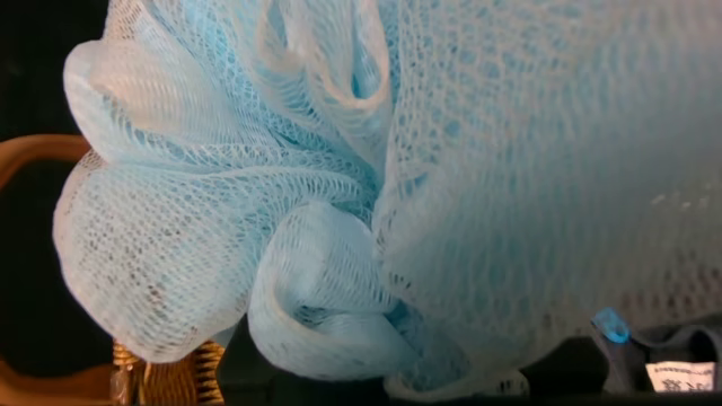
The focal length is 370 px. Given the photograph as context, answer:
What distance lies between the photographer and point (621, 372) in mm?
201

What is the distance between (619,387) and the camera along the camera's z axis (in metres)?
0.200

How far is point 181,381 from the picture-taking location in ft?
0.624

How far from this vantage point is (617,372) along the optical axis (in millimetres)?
202

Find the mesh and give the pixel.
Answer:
(452, 193)
